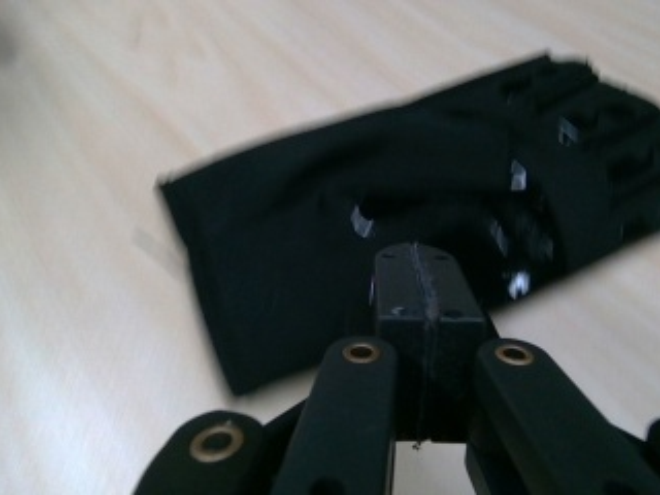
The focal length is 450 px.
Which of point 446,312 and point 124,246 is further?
point 124,246

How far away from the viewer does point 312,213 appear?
0.153 m

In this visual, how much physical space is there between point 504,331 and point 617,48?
0.521ft

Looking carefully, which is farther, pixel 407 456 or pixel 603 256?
pixel 603 256

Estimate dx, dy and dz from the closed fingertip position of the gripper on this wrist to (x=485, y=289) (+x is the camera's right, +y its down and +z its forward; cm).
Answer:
(3.1, 0.7, 2.7)

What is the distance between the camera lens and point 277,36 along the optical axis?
0.224 m

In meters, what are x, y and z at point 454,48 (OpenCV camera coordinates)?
(0.060, -0.095, 0.210)

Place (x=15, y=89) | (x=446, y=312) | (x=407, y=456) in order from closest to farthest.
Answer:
(x=446, y=312) < (x=407, y=456) < (x=15, y=89)

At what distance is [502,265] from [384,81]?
0.105 metres

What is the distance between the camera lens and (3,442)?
13.5 cm

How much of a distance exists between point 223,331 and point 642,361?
0.129 m

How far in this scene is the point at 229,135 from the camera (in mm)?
191

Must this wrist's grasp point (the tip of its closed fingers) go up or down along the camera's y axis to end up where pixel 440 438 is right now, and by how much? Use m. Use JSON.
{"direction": "down", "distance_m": 0.026}

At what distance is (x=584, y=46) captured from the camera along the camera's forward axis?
0.667 ft

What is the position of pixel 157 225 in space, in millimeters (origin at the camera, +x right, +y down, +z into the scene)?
(-63, -8, 170)

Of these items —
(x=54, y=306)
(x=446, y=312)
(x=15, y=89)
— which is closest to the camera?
(x=446, y=312)

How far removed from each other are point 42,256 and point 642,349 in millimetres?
205

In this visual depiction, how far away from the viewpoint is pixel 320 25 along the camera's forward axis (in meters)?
0.226

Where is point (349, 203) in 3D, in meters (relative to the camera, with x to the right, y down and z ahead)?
(0.007, -0.015, 0.153)

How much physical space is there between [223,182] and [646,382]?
152 millimetres

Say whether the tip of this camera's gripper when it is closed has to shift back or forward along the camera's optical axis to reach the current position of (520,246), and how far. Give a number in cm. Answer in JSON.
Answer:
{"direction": "forward", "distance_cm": 3.3}

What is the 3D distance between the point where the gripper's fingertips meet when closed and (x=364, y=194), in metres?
0.050

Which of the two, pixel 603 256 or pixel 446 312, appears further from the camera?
pixel 603 256

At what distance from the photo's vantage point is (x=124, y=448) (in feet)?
0.429

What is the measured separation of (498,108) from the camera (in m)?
0.175

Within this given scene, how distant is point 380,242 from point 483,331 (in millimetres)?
71

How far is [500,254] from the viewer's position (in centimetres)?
14.3
